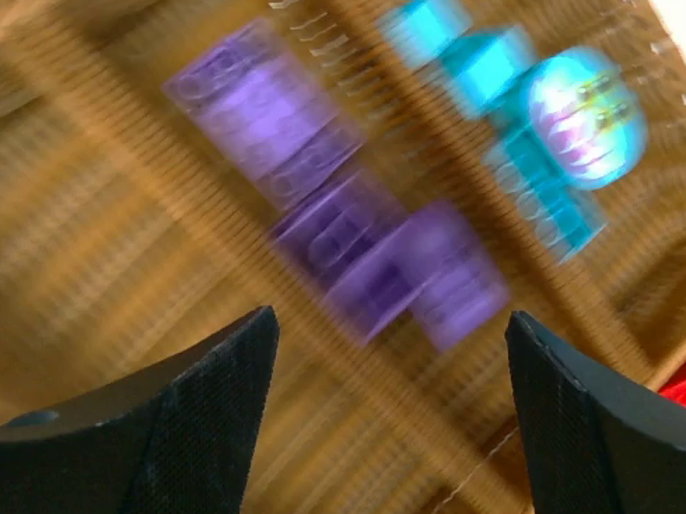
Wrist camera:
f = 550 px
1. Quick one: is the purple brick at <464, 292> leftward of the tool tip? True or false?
false
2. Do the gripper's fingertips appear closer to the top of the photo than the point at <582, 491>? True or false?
true
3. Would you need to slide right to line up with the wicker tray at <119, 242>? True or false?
false
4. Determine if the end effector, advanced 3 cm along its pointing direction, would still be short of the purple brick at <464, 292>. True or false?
true
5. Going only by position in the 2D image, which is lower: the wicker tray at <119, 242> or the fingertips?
the fingertips
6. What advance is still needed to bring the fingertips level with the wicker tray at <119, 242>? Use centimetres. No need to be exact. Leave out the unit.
5
